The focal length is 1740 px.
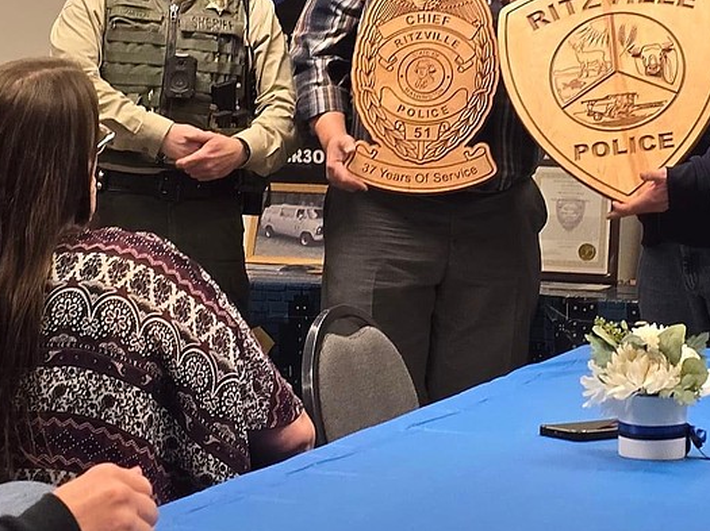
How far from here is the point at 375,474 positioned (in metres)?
1.92

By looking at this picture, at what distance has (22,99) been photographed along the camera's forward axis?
6.99 feet

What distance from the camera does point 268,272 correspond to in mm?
4910

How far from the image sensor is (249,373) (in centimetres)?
213

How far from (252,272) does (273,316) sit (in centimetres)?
21

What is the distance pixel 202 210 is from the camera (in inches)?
162

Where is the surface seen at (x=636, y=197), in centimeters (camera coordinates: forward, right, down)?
(357, 58, -14)

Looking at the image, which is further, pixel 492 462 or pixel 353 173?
pixel 353 173

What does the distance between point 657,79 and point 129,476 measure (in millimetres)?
2495

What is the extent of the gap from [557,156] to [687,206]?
0.30m

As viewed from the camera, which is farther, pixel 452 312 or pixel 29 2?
pixel 29 2

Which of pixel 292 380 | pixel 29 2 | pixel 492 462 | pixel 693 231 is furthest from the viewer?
pixel 29 2

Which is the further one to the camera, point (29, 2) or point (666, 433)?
point (29, 2)

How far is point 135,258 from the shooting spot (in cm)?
210

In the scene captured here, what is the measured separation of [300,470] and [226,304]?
1.06ft

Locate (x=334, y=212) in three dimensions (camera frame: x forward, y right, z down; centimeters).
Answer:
(407, -5, -12)

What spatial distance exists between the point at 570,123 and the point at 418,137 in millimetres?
384

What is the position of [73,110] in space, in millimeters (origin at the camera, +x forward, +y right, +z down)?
(2150, -348, -193)

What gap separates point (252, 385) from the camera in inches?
83.9

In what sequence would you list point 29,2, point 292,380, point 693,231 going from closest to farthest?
1. point 693,231
2. point 292,380
3. point 29,2

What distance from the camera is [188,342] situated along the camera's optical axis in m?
2.08

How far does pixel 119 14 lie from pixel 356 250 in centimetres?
82

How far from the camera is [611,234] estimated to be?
4887 millimetres
